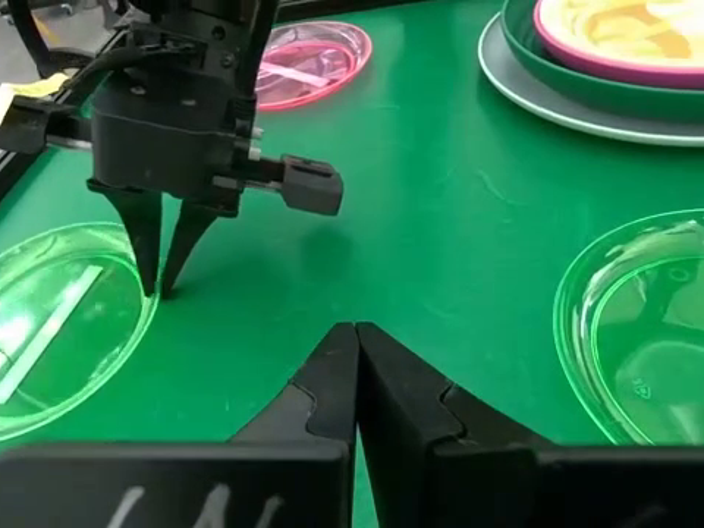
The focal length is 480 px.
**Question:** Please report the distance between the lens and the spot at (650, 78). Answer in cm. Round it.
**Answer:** 30 centimeters.

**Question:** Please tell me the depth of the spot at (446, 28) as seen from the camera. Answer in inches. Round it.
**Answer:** 18 inches.

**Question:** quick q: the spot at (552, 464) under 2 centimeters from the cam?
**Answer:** No.

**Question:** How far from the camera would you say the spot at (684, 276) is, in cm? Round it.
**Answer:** 24 centimeters.

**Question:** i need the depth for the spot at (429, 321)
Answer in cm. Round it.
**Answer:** 25 centimeters.

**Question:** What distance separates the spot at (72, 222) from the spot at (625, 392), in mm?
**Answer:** 376 millimeters.

